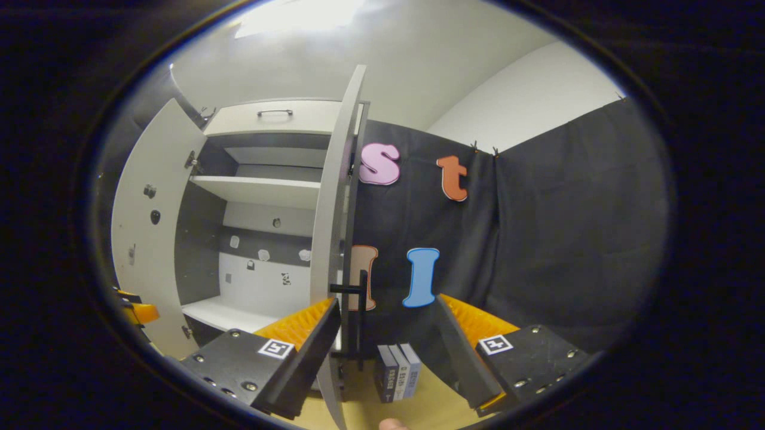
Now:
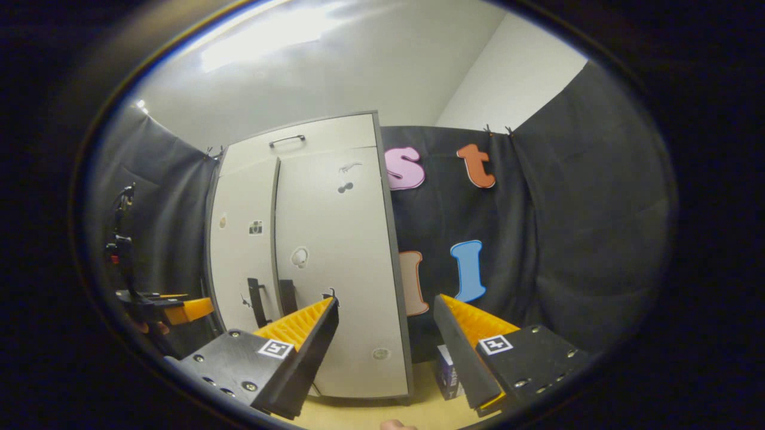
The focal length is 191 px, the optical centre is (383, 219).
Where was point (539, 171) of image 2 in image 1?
[514, 195]
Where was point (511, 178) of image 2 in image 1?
[484, 197]
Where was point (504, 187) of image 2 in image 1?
[474, 204]
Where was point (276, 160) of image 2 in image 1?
[259, 130]
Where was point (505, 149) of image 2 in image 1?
[486, 168]
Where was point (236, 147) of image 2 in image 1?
[227, 110]
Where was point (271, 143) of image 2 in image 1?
[260, 112]
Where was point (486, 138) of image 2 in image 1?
[470, 153]
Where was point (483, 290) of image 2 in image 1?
[432, 299]
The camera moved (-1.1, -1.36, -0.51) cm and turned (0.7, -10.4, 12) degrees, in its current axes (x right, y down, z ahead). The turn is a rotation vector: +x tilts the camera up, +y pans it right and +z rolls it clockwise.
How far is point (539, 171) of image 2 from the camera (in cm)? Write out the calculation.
Match in image 1: (514, 195)
Lens distortion: too large to triangulate
Depth by eye ≈ 79.7 cm
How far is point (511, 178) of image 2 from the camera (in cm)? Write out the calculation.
Match in image 1: (484, 197)
Lens distortion: too large to triangulate
Depth by eye ≈ 92.5 cm
